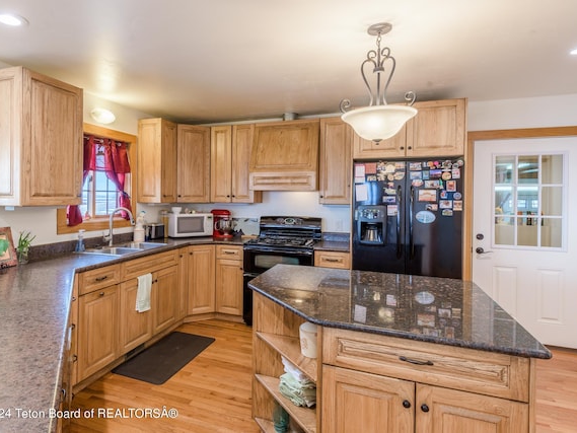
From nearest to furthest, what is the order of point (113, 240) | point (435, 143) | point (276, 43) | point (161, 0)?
point (161, 0) → point (276, 43) → point (435, 143) → point (113, 240)

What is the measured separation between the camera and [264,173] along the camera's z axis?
367cm

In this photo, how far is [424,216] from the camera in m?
2.88

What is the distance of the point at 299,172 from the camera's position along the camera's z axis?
3525mm

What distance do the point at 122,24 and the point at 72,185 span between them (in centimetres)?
137

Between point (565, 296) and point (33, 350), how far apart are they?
13.2 ft

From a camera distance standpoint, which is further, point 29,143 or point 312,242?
point 312,242

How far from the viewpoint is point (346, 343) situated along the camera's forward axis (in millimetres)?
1347

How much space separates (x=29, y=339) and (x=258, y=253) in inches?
95.2

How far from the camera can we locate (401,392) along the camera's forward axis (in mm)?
1258

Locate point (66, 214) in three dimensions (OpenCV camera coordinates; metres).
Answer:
(-2.03, -0.02, 2.99)

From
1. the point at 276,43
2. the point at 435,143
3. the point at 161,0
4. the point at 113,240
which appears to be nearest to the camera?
the point at 161,0

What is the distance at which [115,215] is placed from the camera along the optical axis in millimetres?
3598

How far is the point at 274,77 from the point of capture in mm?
2708

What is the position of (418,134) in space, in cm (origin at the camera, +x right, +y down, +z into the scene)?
(121, -76, 293)

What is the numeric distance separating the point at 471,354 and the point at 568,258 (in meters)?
2.74

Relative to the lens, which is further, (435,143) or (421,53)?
(435,143)

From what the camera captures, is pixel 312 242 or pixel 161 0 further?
pixel 312 242

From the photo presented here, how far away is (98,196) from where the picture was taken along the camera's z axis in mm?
3485

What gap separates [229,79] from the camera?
9.12 feet

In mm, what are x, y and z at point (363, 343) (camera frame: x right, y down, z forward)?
(312, 525, 1314)

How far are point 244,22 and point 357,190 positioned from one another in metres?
1.77

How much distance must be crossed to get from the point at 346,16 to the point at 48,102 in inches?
87.0
